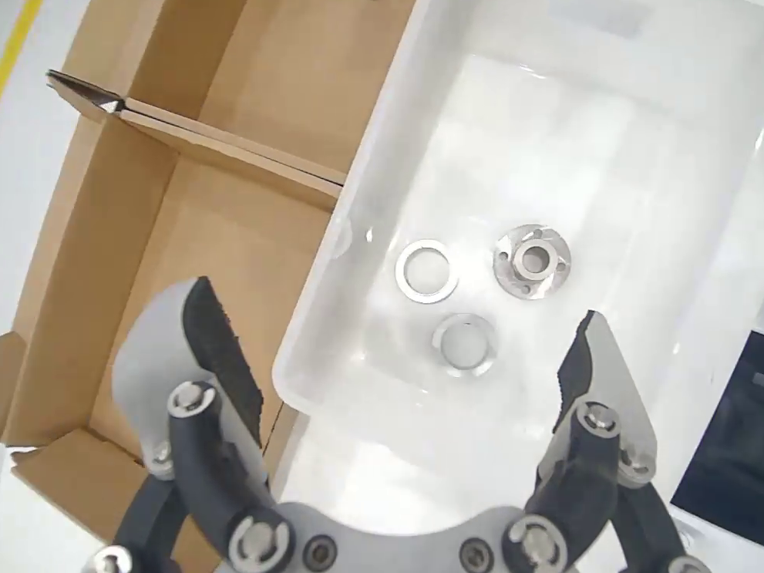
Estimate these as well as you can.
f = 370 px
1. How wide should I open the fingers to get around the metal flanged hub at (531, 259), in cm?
~5.5 centimetres
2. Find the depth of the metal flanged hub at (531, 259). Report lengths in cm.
~26.7 centimetres
